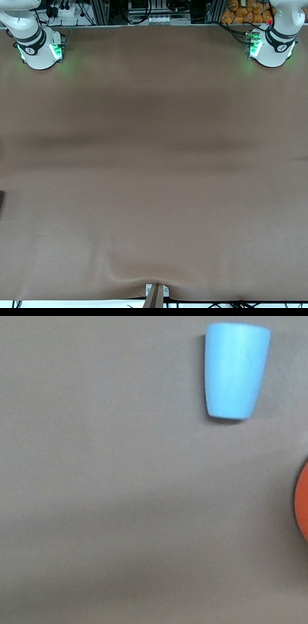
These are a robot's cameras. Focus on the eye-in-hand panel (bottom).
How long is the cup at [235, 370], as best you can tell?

That's around 11.6 centimetres.

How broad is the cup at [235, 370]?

7.6 centimetres, roughly.

